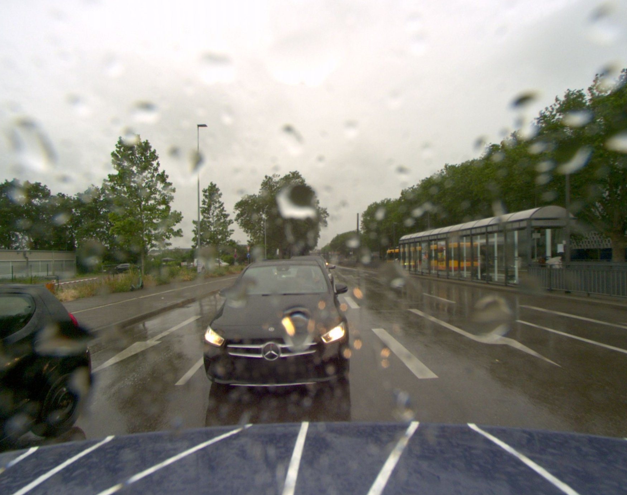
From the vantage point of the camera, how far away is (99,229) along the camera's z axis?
5926 cm

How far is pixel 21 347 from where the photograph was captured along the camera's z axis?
110 inches

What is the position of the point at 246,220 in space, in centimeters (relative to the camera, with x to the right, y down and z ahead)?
(-1248, -499, 6021)

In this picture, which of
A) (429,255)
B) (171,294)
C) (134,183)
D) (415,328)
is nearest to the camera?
(415,328)

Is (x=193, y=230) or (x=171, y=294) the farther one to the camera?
(x=193, y=230)

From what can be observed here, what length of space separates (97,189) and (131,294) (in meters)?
54.5

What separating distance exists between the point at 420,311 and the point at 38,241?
7520cm

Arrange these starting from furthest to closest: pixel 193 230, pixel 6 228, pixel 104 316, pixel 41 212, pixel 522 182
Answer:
1. pixel 41 212
2. pixel 6 228
3. pixel 522 182
4. pixel 193 230
5. pixel 104 316

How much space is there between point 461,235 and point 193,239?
74.6 ft

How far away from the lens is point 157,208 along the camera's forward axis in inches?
710

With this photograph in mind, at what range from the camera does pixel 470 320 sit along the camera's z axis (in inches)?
319

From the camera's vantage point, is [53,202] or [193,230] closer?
[193,230]

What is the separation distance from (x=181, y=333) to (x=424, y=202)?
6323 centimetres

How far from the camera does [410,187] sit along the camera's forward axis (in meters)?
69.1

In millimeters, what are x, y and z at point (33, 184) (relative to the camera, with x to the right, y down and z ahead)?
(-50742, -11355, 57957)

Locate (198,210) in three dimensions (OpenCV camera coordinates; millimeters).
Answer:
(-9087, -2844, 25595)

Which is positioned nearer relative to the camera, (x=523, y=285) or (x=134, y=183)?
(x=523, y=285)

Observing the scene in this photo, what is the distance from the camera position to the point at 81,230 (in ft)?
169

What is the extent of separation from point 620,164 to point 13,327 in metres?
41.7

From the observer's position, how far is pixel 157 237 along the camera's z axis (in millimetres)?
18112

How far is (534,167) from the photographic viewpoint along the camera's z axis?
34209 millimetres

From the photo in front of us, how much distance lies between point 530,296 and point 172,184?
18.4 m

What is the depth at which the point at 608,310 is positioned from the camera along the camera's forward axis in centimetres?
840
